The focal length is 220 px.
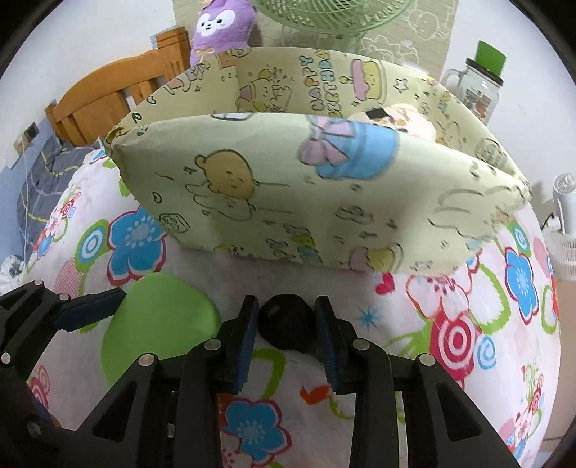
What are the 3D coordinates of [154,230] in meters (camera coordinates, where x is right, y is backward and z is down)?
(-0.107, -0.157, -0.013)

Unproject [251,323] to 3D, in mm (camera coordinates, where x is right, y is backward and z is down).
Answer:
(-16, -97, 36)

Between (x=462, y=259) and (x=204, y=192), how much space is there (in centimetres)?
14.3

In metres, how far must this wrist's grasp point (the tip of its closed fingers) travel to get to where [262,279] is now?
0.024

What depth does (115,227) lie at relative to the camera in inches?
6.32

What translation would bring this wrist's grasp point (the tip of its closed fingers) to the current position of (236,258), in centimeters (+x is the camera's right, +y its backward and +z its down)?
(-3.4, -1.5, -2.9)

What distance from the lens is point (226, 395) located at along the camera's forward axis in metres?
0.102

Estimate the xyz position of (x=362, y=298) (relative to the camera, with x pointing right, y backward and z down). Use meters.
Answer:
(0.048, -0.131, 0.033)

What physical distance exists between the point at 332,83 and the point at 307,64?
0.029 m

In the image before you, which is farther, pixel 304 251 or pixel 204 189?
pixel 304 251

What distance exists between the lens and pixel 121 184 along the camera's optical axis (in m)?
0.190

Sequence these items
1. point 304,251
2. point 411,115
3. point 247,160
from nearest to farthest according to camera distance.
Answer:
point 247,160
point 304,251
point 411,115

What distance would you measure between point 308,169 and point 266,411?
121 millimetres

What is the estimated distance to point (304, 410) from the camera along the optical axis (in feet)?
0.321

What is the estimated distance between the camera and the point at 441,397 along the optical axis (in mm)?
47

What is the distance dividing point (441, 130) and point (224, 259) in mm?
188

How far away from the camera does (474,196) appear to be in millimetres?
61

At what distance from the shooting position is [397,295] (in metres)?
0.131

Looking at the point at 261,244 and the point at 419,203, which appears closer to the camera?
the point at 419,203

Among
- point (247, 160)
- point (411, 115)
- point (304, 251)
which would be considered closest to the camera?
point (247, 160)

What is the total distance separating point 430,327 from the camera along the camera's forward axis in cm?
11.8

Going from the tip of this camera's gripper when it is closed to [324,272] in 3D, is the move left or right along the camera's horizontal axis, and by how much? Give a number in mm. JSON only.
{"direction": "right", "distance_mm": 23}

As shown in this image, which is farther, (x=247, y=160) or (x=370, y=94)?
(x=370, y=94)

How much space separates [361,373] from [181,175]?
0.099m

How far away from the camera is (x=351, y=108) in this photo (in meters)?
0.168

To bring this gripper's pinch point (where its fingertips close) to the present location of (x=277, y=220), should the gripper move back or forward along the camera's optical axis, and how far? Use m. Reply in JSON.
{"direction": "back", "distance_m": 0.034}

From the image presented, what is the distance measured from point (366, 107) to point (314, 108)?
49 millimetres
